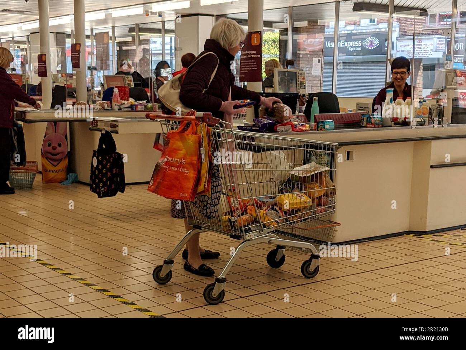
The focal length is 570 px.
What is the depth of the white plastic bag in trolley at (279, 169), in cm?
388.1
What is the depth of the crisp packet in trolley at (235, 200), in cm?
356.6
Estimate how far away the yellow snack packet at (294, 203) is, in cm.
382.8
